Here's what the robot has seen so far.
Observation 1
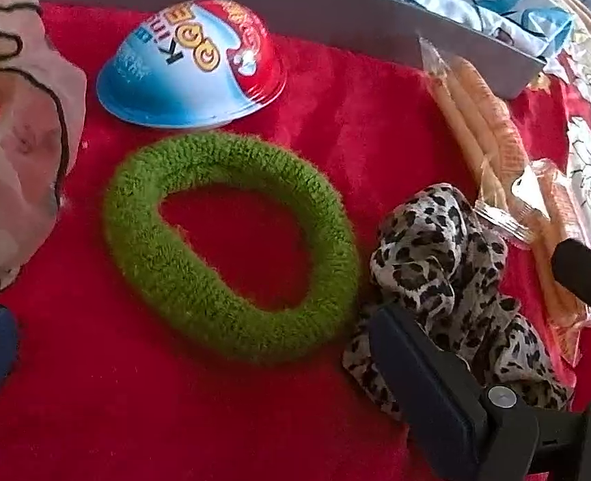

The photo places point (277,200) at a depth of 143 mm.
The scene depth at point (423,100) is 201 mm.
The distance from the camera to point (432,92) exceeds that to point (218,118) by 55 mm.
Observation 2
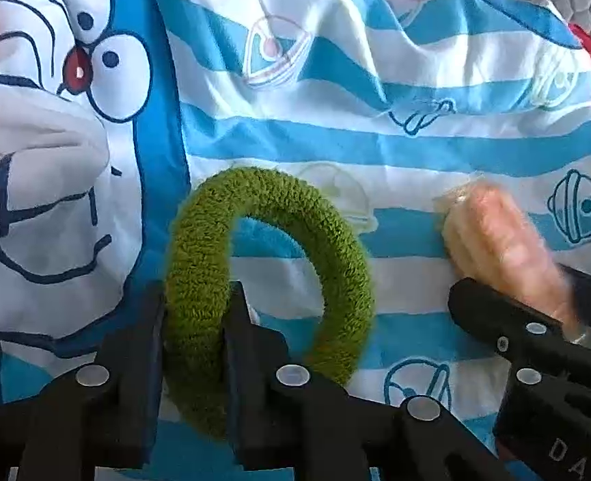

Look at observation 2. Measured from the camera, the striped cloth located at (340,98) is 182 mm away.
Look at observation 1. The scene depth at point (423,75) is 215 mm.
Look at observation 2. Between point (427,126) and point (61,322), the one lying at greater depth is point (427,126).
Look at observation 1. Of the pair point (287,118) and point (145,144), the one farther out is point (287,118).
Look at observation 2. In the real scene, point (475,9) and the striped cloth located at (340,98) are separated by 80 mm, point to point.
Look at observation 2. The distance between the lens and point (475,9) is 162 mm.
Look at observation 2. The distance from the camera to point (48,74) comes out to 109 mm.
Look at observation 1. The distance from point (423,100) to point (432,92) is 11 mm.
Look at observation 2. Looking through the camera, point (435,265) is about 169 mm away.
